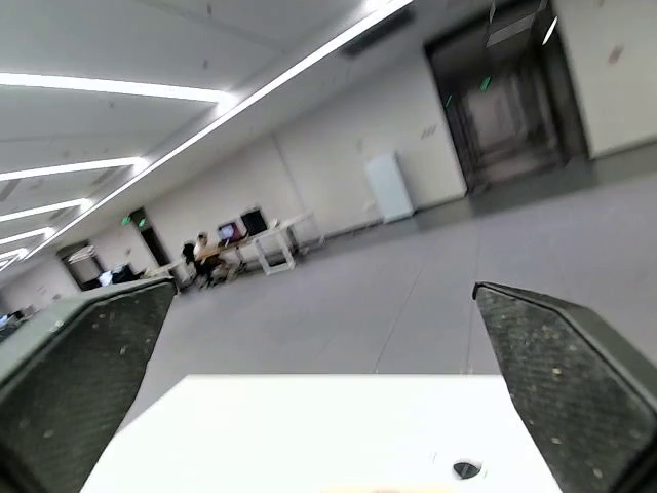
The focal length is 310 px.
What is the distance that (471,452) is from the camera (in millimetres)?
344

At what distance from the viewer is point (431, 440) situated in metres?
0.377

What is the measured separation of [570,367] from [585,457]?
0.64 inches

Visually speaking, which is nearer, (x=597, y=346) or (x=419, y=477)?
(x=597, y=346)

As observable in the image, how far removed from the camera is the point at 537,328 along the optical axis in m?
0.069

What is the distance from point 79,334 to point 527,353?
0.095 m

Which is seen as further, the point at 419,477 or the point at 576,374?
the point at 419,477

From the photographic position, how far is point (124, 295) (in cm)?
7.3

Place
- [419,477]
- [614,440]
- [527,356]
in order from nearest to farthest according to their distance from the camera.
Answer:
[614,440], [527,356], [419,477]

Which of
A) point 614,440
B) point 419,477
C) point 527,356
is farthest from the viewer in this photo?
point 419,477

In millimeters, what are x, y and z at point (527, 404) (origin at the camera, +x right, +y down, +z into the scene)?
(47, 33, 73)

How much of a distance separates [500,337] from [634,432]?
37 millimetres

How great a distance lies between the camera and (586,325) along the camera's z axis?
0.198ft

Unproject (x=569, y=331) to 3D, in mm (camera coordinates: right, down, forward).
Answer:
(47, 13, 61)

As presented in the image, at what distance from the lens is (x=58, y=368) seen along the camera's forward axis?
0.054 m

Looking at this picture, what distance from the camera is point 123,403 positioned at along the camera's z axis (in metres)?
0.071

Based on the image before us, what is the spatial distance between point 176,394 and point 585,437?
2.835 feet

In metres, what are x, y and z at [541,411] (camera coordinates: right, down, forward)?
(0.047, 0.032, 0.068)

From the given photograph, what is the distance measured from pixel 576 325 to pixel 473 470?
34.7 cm

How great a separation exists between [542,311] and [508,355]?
1.7cm

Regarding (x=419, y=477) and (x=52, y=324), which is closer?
(x=52, y=324)

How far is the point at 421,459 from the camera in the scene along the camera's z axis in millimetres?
358

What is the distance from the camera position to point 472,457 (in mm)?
338
